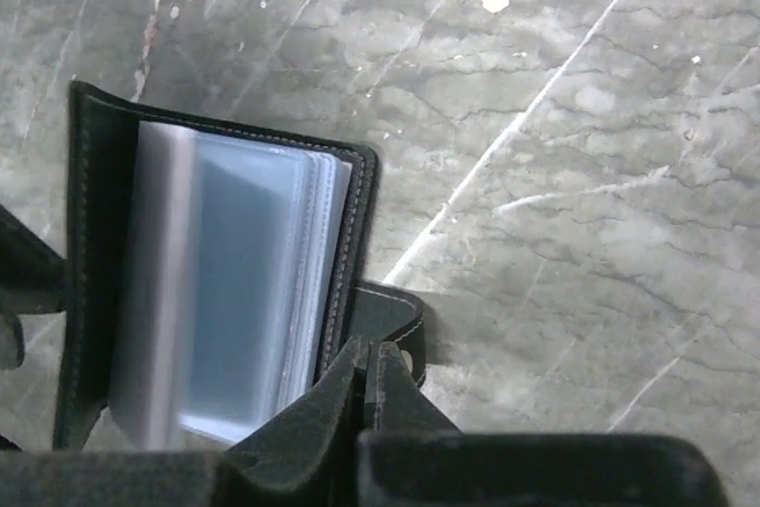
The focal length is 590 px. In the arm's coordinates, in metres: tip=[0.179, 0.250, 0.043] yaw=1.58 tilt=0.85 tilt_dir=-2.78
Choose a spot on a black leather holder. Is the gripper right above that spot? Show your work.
Black leather holder: pixel (371, 312)
Going straight down, the gripper lands at: (421, 333)
Gap right in the image ≈ -0.015 m
Gap up in the image ≈ 0.006 m
Image right, in the arm's axes = (cos(yaw), sin(yaw)) = (cos(1.58), sin(1.58)) = (-0.009, 1.000)
Image up, in the arm's axes = (-sin(yaw), cos(yaw)) = (-1.000, -0.009)
Move = gap right × image right + gap up × image up = -0.015 × (-0.009, 1.000) + 0.006 × (-1.000, -0.009) = (-0.006, -0.015) m
Goal = tip + move = (0.179, 0.250) + (-0.006, -0.015) = (0.173, 0.235) m
Distance to move = √((-0.006)² + (-0.015)²) = 0.016 m
Lined up (within 0.02 m)? 0.016 < 0.02, so yes
